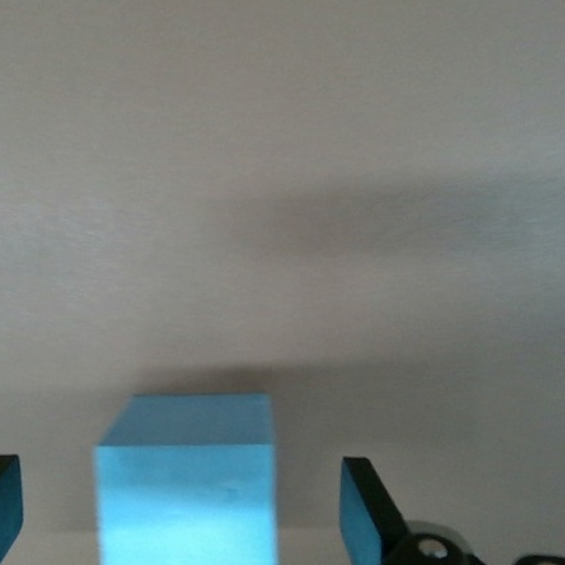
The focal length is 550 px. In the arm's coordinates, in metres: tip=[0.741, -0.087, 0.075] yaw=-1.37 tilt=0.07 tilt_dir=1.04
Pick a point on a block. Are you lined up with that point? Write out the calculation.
Block: at (184, 461)
Where the gripper would land: (187, 462)
Error right in the picture ≈ -0.001 m
Error up in the picture ≈ 0.000 m
Picture right, in the arm's axes = (cos(yaw), sin(yaw)) = (cos(-1.37), sin(-1.37)) = (0.199, -0.980)
Picture up, in the arm's axes = (-sin(yaw), cos(yaw)) = (0.980, 0.199)
Move = error right * picture right + error up * picture up = -0.001 * (0.199, -0.980) + 0.000 * (0.980, 0.199) = (0.000, 0.001) m
Goal = tip + move = (0.741, -0.087) + (0.000, 0.001) = (0.741, -0.086) m
Distance to move = sqrt(0.000^2 + 0.001^2) = 0.001 m
Lined up (within 0.02 m)? 0.001 < 0.02, so yes
